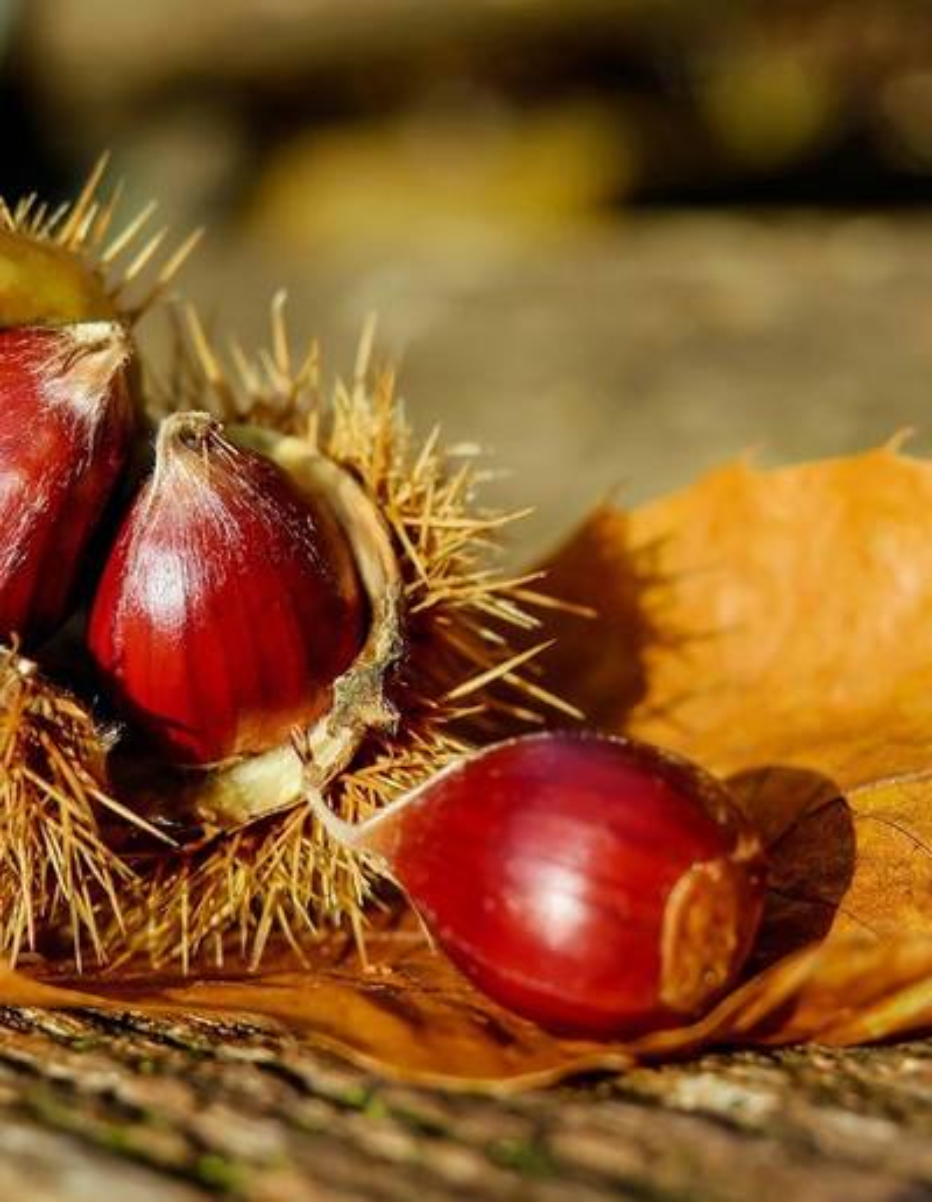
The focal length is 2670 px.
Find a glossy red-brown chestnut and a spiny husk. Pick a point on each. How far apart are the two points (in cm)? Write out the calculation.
Glossy red-brown chestnut: at (576, 881), depth ≈ 20.1 cm
Spiny husk: at (425, 686), depth ≈ 24.0 cm
Gap across the image ≈ 1.8 cm
Depth gap = 24.0 − 20.1 = 3.9 cm
Total distance = √(gap across the image² + depth gap²) = √(1.8² + 3.9²) = 4.3 cm
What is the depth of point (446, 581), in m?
0.240
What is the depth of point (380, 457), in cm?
24.5
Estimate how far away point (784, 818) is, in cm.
23.4
